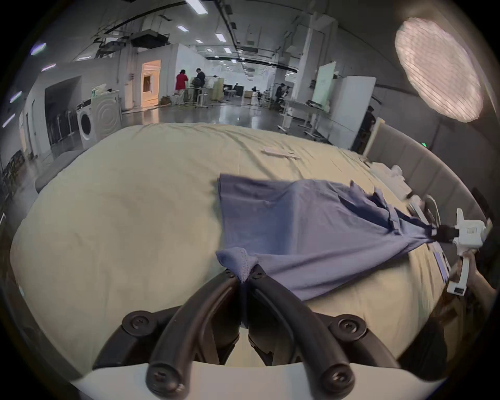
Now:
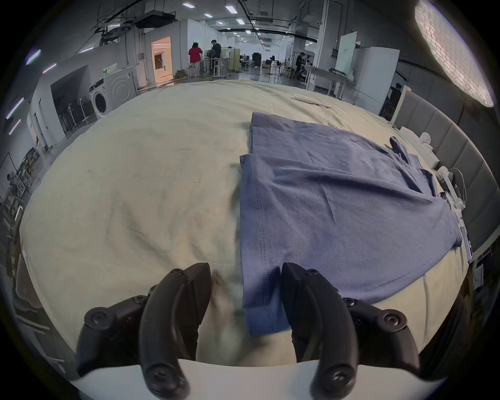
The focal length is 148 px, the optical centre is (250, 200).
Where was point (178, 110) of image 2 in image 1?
[153, 172]
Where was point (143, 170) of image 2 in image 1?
[126, 251]
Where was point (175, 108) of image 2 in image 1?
[150, 167]
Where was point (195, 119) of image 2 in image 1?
[167, 189]
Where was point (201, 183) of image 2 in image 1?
[172, 273]
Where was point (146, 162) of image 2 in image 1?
[127, 242]
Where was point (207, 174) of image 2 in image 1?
[176, 264]
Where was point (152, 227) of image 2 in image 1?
[142, 305]
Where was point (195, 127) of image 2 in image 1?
[166, 202]
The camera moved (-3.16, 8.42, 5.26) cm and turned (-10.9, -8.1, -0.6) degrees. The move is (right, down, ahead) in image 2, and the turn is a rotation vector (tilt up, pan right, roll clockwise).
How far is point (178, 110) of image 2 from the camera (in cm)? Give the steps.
Match in image 1: (153, 172)
Lens distortion: too large to triangulate
Estimated depth ≈ 31.0 cm
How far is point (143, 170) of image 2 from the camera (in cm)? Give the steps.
Match in image 1: (126, 251)
Lens distortion: too large to triangulate
Estimated depth ≈ 16.4 cm
